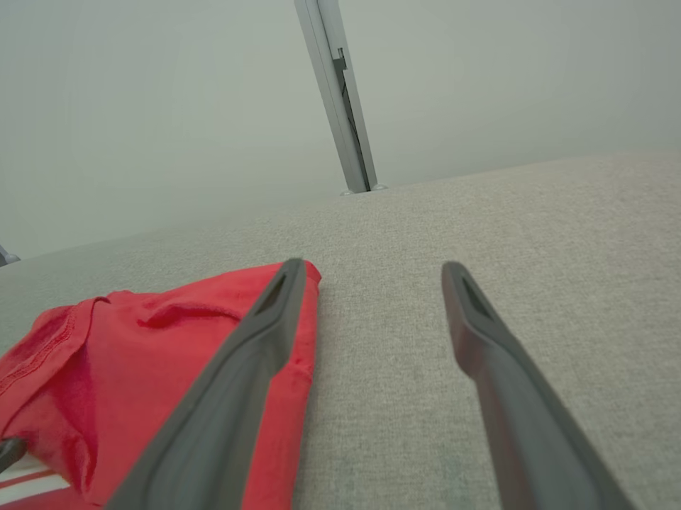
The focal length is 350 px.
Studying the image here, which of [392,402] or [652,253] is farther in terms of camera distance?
[652,253]

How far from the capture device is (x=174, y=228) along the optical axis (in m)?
0.477

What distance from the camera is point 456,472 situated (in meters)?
0.144

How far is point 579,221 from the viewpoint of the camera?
25.5cm

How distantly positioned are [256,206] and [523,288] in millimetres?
654

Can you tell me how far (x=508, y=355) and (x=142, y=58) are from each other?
2.569 ft

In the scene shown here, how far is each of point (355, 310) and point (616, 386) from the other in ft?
0.498

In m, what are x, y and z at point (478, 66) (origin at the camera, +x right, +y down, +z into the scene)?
(0.230, -0.317, 0.549)

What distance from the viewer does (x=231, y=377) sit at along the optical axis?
2.74 inches

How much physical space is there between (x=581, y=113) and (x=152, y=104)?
79.2cm

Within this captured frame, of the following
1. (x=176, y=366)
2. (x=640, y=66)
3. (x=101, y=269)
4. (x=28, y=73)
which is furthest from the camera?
(x=28, y=73)

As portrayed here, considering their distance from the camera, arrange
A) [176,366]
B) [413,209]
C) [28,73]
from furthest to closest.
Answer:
[28,73]
[413,209]
[176,366]

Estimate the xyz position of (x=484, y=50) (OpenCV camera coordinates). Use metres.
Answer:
(0.235, -0.336, 0.534)

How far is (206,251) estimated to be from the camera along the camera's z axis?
0.378 m

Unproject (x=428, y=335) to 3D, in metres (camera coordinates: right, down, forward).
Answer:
(0.053, 0.048, 0.204)

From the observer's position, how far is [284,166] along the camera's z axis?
71.5 cm

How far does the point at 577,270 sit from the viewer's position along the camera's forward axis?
0.701 feet

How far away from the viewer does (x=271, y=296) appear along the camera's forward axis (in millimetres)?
91

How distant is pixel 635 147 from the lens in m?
0.569

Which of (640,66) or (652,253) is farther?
(640,66)

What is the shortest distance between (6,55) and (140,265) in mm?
634

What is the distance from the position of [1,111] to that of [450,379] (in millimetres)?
1017

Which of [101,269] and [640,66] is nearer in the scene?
[101,269]
